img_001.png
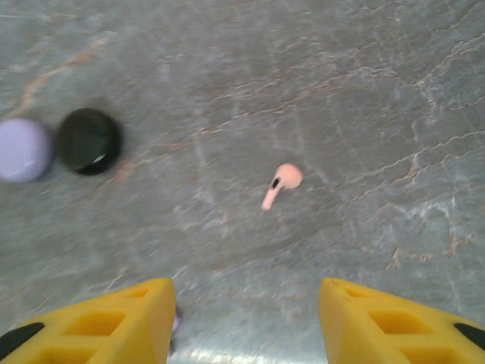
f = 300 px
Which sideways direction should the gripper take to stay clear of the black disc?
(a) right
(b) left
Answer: (a)
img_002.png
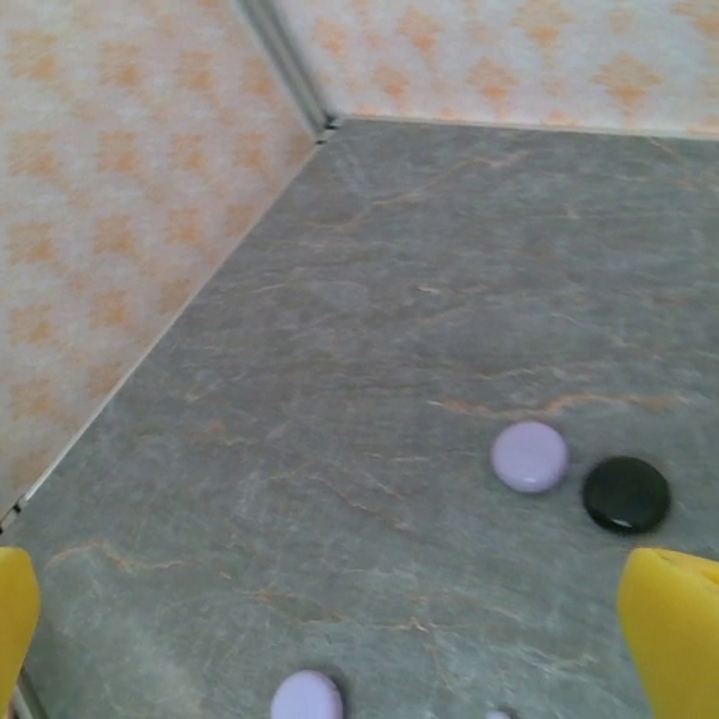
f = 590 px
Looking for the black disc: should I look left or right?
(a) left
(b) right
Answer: (b)
